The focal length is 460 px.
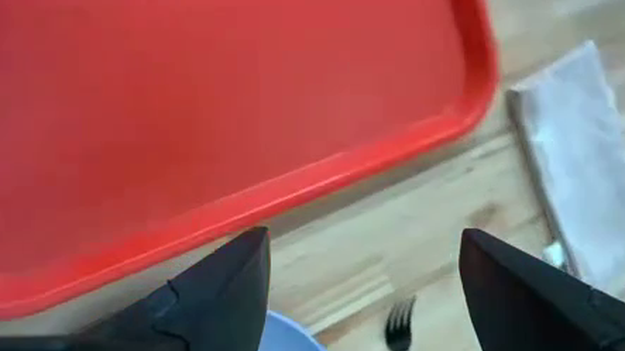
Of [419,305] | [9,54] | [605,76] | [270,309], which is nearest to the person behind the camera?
[9,54]

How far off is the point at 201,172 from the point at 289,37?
0.12 m

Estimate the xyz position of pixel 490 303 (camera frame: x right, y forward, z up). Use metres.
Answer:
(0.035, 0.089, -0.026)

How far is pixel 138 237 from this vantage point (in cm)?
32.1

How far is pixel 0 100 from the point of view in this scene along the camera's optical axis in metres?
0.29

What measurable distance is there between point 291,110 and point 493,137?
0.20 m

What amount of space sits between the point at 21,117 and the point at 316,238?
0.22 meters

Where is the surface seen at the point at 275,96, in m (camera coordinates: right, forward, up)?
(-0.028, 0.350, 0.060)

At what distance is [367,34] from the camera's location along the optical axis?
14.59 inches

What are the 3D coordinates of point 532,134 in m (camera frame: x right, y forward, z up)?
(0.208, 0.422, 0.039)

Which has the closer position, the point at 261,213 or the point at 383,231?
the point at 261,213

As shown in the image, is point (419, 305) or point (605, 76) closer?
point (419, 305)

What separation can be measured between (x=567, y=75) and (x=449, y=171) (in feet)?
0.52

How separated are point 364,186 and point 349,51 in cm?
11.1

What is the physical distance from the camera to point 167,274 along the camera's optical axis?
340 mm

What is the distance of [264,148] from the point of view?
13.77 inches

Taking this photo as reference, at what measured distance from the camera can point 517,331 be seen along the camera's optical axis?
7.9 centimetres

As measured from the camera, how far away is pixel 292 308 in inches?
14.65

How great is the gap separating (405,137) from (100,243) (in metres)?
0.24

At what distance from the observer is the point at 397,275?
0.40 m

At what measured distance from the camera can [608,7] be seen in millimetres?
461

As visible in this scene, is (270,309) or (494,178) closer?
(270,309)

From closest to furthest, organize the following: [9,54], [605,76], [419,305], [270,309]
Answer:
[9,54] → [270,309] → [419,305] → [605,76]
